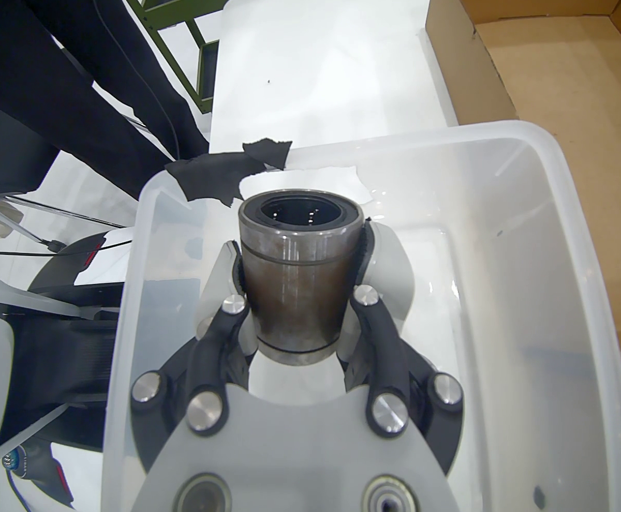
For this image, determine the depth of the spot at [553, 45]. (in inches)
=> 7.7 in or so.
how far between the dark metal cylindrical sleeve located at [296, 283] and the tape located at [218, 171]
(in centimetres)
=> Roughly 6.9 cm in a straight line.
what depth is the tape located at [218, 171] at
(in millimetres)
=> 117 mm from the camera.
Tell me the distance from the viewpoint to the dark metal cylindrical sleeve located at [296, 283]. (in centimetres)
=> 9.4 cm from the camera.
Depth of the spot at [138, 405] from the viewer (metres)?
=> About 0.066 m.
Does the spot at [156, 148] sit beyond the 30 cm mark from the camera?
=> yes
